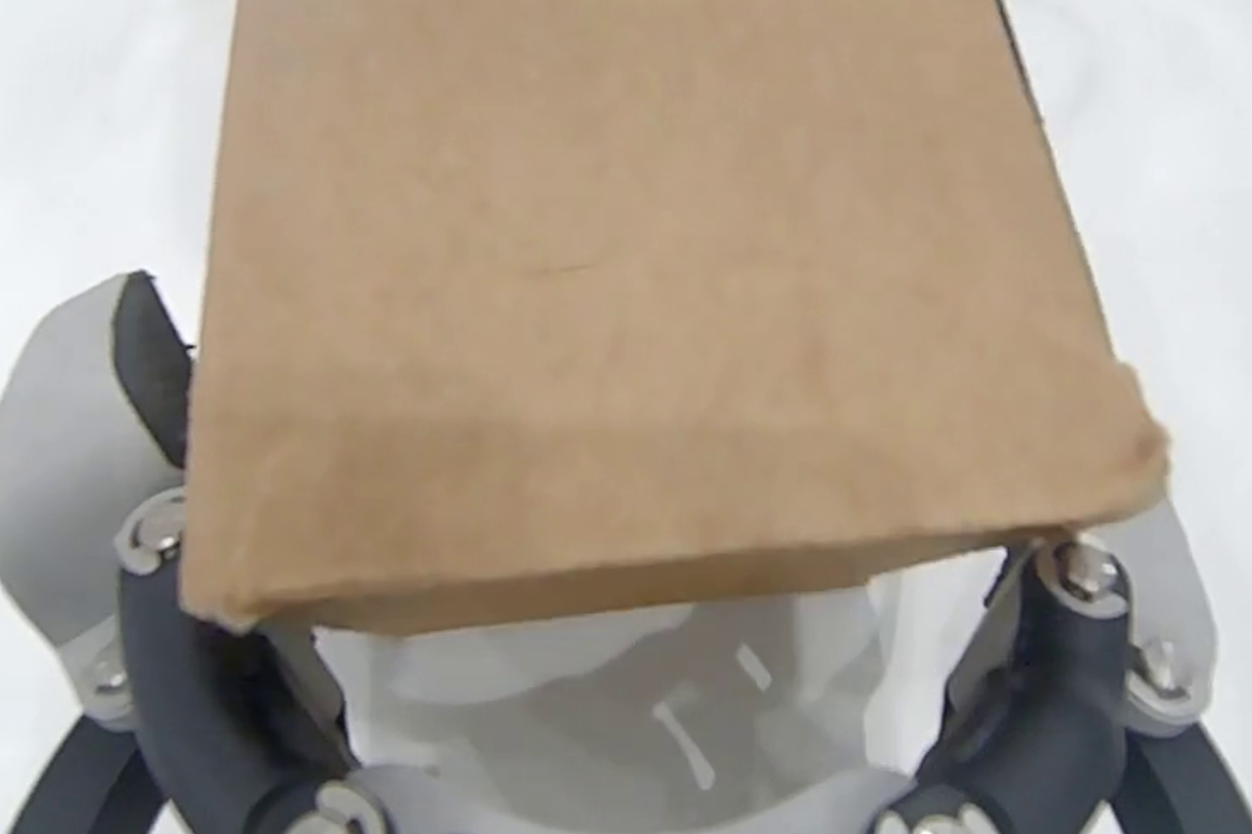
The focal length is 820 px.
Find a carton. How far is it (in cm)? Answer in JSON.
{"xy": [622, 193], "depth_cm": 7.9}
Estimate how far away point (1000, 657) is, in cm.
8.1
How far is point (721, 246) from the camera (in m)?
0.08
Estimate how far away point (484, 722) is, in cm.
12.8
